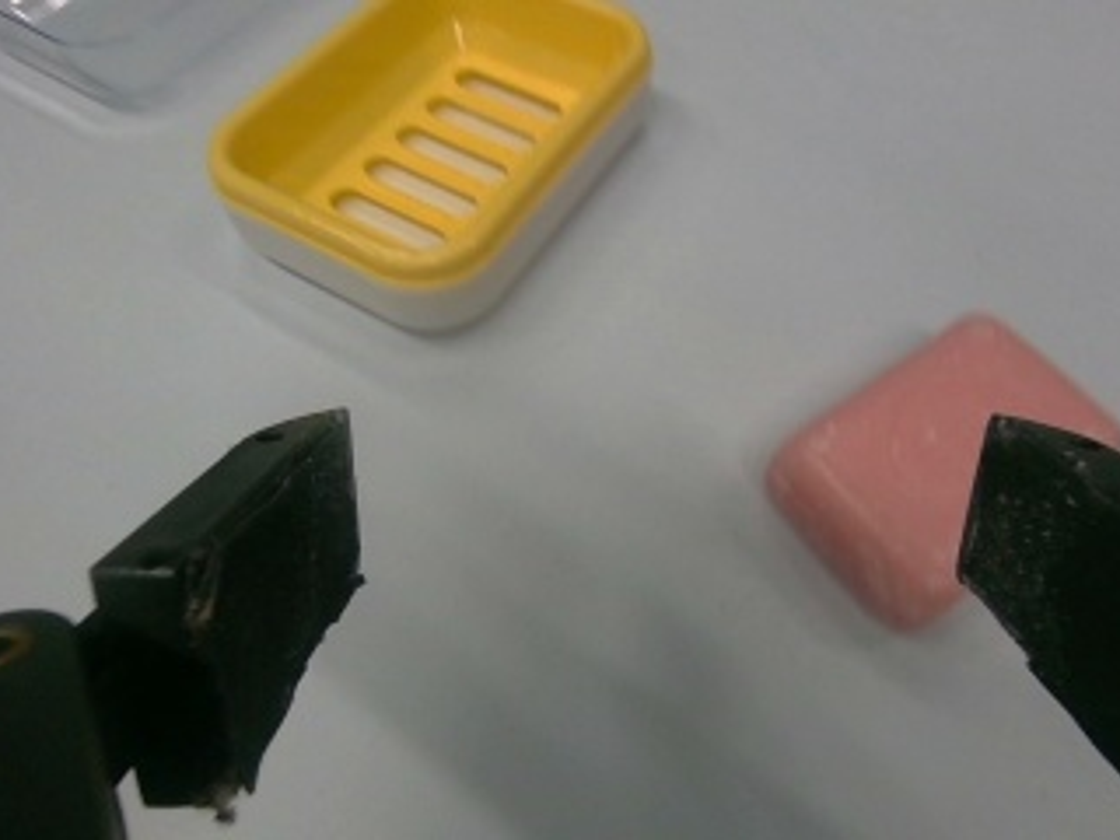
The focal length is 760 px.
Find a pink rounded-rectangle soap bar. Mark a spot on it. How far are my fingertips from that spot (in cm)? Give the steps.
Where the fingertips would meet: at (643, 463), depth ≈ 11.2 cm
Pink rounded-rectangle soap bar: at (869, 477), depth ≈ 17.7 cm
Ahead = object depth - fingertip depth = 17.7 - 11.2 = 6.5 cm
Right of the fingertips ≈ 5.8 cm
Down from the fingertips ≈ 0.7 cm
Distance = √(ahead² + right² + down²) = √(6.5² + 5.8² + 0.7²) = 8.7 cm
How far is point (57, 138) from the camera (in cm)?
26.7
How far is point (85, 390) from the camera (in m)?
0.218
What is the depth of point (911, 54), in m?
0.298
